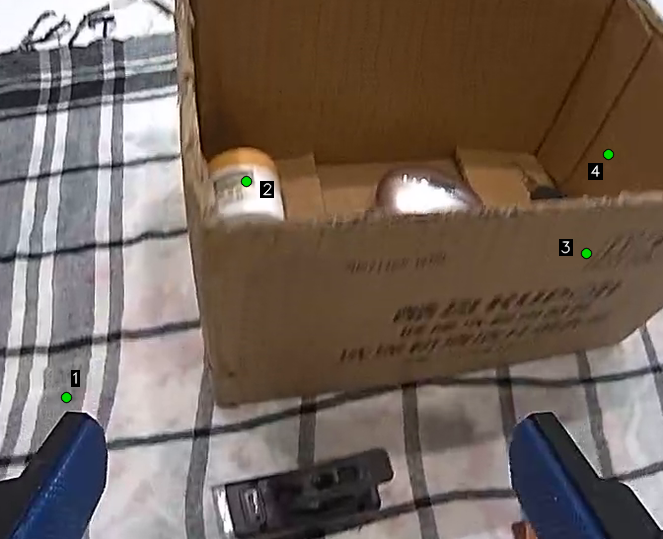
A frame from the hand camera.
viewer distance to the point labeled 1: 27.4 centimetres
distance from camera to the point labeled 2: 29.3 centimetres
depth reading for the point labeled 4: 32.3 centimetres
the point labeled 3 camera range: 20.7 centimetres
